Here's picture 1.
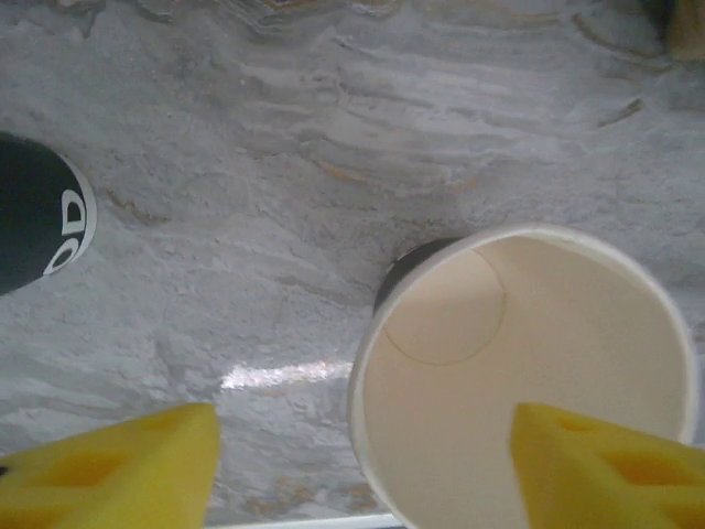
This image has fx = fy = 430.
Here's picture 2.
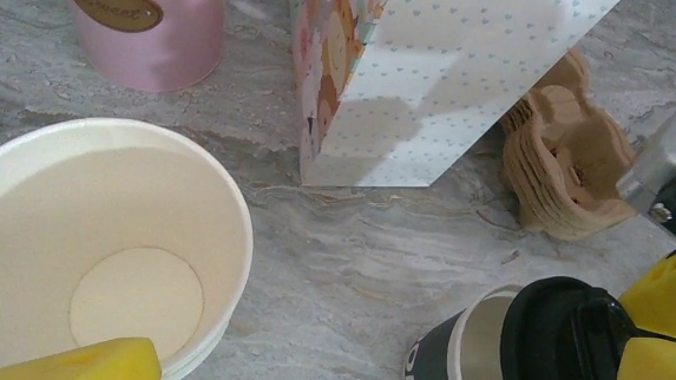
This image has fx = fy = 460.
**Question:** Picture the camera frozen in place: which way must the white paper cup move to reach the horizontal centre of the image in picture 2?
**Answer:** Right.

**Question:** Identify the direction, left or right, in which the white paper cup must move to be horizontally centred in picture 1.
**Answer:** Left.

